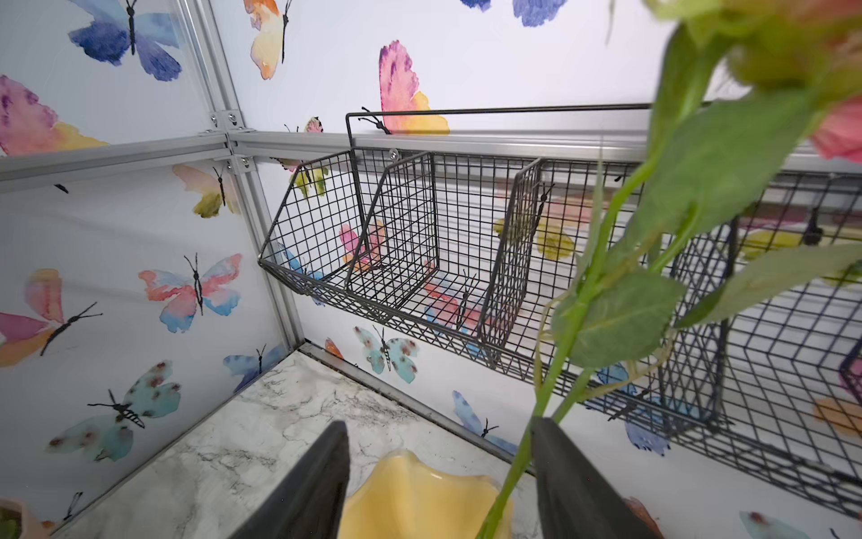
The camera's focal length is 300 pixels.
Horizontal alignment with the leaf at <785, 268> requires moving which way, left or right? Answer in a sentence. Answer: Measured against the claw, the leaf at <785, 268> lies right.
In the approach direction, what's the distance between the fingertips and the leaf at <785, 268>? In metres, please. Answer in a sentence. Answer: In the pointing direction, the distance still to close between the jaws and the leaf at <785, 268> is 0.031 metres.
